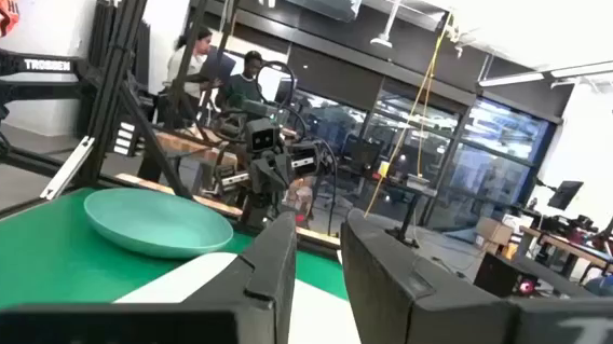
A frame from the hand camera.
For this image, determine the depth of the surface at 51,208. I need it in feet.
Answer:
1.9 feet
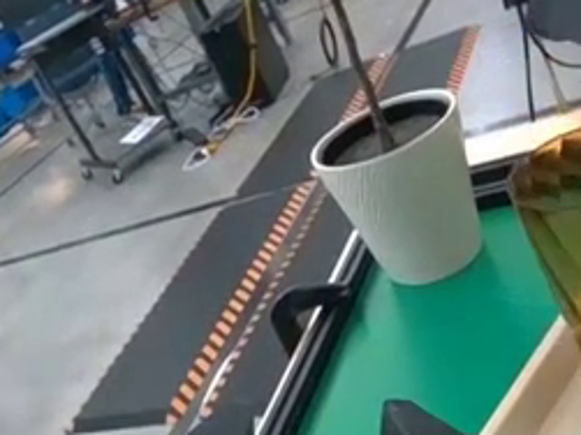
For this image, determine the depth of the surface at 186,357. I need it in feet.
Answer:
9.2 feet
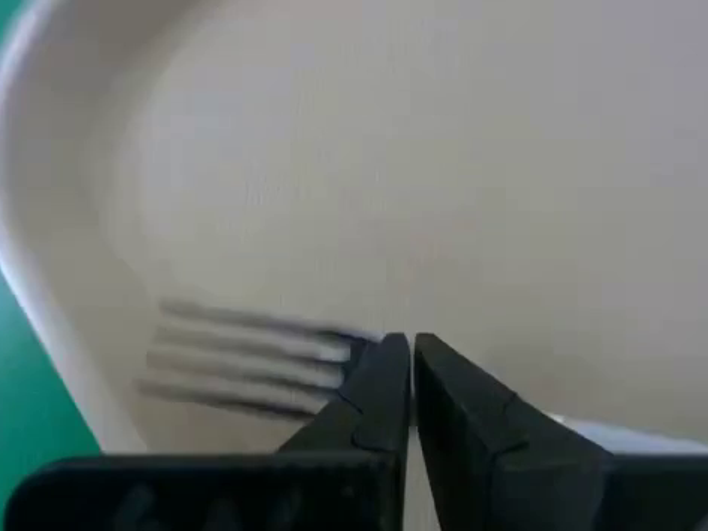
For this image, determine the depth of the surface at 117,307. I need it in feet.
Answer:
0.5 feet
